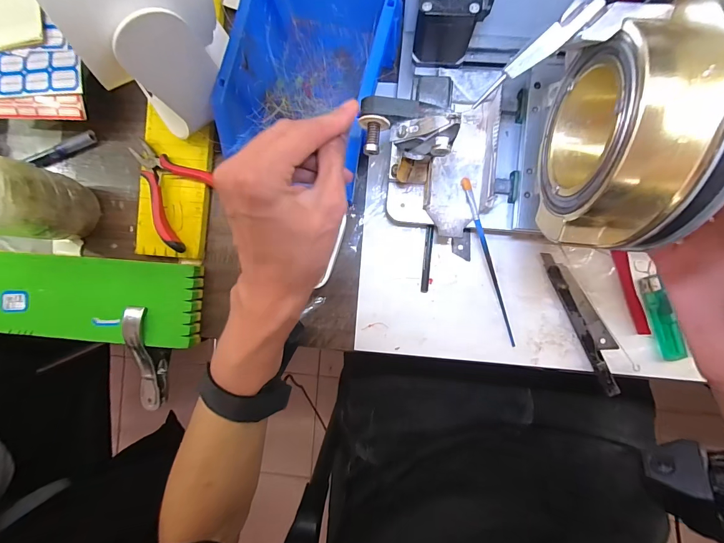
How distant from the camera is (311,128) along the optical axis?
0.656ft

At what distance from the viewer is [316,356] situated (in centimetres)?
102.1

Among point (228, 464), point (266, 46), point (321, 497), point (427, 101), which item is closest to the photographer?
point (427, 101)

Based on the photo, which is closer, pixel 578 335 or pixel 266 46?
pixel 266 46

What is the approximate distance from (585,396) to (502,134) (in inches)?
12.93

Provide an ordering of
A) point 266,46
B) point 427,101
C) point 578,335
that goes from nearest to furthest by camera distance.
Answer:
point 427,101 < point 266,46 < point 578,335

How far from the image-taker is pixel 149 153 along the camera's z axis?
0.334 m

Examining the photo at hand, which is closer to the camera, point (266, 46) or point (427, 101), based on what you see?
point (427, 101)

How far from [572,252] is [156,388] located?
439 mm

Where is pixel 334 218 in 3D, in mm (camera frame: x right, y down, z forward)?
(-17, -33, 213)

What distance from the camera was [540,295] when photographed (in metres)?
0.332

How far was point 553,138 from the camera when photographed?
220mm

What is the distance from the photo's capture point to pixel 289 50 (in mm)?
315

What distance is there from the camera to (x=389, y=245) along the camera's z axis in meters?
0.338

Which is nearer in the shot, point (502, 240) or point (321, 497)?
point (502, 240)

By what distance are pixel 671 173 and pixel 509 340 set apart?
8.41 inches

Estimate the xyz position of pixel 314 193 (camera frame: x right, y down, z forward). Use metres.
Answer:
(-0.029, -0.047, 0.210)

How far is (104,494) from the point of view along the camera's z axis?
0.555 m

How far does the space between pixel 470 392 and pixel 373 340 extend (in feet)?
0.594

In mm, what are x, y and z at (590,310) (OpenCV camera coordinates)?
(215, 37, 325)

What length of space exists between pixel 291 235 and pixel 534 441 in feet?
1.301

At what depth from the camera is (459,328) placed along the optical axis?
1.100 ft

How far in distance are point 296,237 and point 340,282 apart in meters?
0.145
